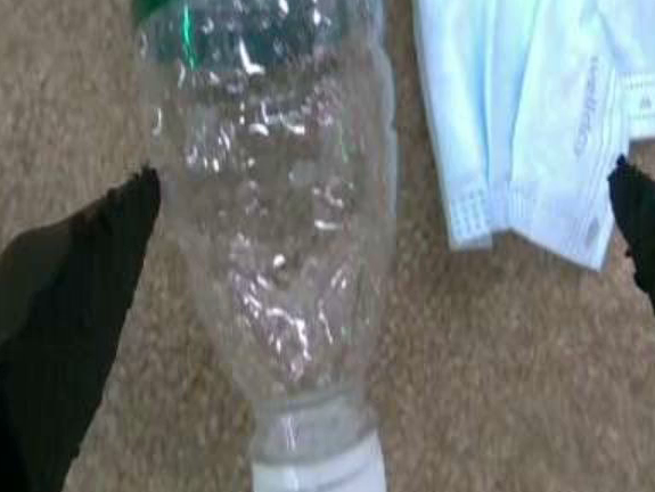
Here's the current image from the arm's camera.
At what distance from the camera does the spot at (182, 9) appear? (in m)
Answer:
around 0.10 meters
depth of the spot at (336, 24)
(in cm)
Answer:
around 11 centimeters
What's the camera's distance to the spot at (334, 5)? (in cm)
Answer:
around 11 centimeters
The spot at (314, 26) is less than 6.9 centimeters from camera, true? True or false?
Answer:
false
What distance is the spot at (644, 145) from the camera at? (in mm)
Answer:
around 181 millimeters
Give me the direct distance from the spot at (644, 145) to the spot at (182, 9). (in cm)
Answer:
around 15 centimeters
